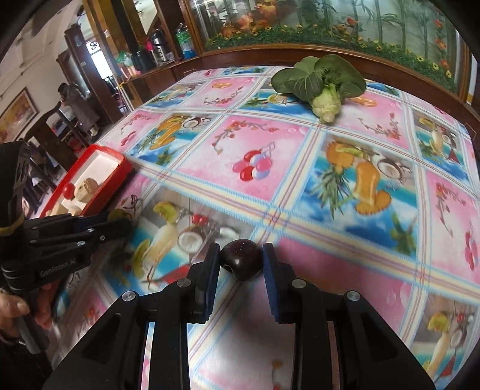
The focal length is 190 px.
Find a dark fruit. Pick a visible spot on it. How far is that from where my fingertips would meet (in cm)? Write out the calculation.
Where the fingertips would meet: pixel (239, 251), depth ≈ 12.9 cm
Dark fruit: pixel (241, 259), depth ≈ 10.5 cm
Ahead = object depth − fingertip depth = 10.5 − 12.9 = -2.4 cm
Right of the fingertips ≈ 0.1 cm
Down from the fingertips ≈ -0.2 cm
Straight-line distance = √(ahead² + right² + down²) = √((-2.4)² + 0.1² + (-0.2)²) = 2.4 cm
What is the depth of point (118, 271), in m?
0.144
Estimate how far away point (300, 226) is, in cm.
13.6
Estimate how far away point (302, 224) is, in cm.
13.7
